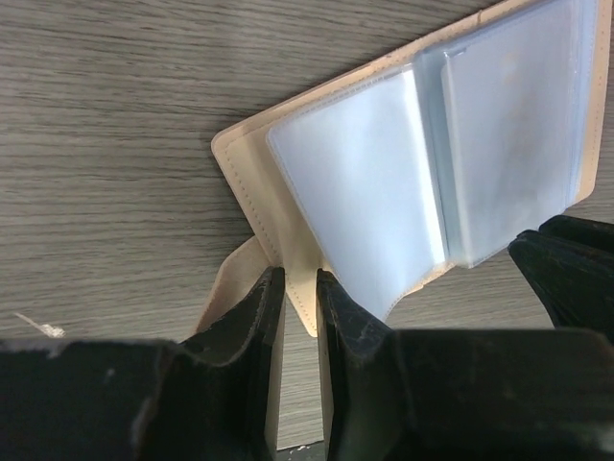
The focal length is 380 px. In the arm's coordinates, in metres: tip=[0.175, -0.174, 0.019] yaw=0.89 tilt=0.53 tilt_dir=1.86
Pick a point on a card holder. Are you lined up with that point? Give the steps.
Card holder: at (240, 163)
Where the gripper would land: (296, 273)
Offset right in the image ≈ -0.019 m
Offset up in the image ≈ 0.047 m
Image right, in the arm's axes = (cos(yaw), sin(yaw)) = (cos(0.89), sin(0.89)) = (0.629, 0.777)
Image up, in the arm's axes = (-sin(yaw), cos(yaw)) = (-0.777, 0.629)
Move = offset right · image right + offset up · image up = -0.019 · (0.629, 0.777) + 0.047 · (-0.777, 0.629) = (-0.048, 0.015) m
New position = tip + move = (0.175, -0.174) + (-0.048, 0.015) = (0.127, -0.159) m
Length of the move = √((-0.048)² + 0.015²) = 0.050 m
Lined up (within 0.02 m)? 0.050 ≥ 0.02, so no
